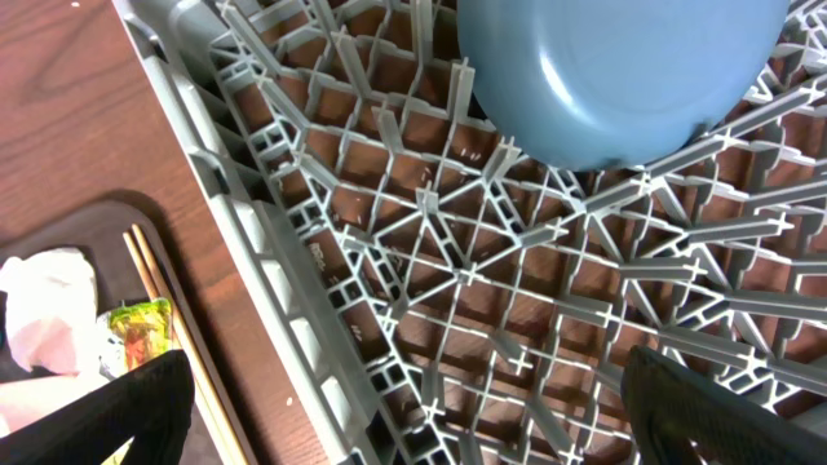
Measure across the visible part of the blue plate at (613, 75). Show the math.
Actual size: about 15.8 cm
Edge pixels: (474, 85), (748, 85)
Size in the image = 748 - 474 = 274 px
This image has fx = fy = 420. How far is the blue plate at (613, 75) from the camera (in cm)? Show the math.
Depth = focal length * actual size / size in the image = 420 * 15.8 / 274 = 24.2 cm
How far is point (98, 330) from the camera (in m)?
0.270
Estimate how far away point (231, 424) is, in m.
0.312
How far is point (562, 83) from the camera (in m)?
0.226
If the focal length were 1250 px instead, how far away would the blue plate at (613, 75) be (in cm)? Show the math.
Depth = focal length * actual size / size in the image = 1250 * 15.8 / 274 = 72.1 cm
